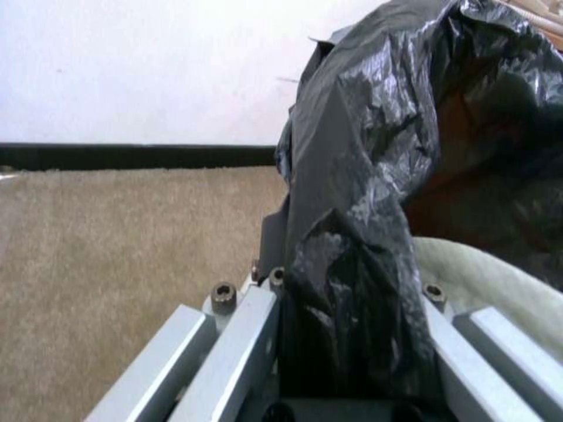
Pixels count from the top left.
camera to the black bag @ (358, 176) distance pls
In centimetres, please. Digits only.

8.3

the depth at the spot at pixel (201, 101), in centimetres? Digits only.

66.2

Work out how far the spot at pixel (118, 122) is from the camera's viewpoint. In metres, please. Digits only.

0.619

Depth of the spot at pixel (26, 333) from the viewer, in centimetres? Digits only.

41.3

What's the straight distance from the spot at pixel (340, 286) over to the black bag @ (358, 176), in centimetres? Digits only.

2.5

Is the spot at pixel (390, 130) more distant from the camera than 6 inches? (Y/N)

N

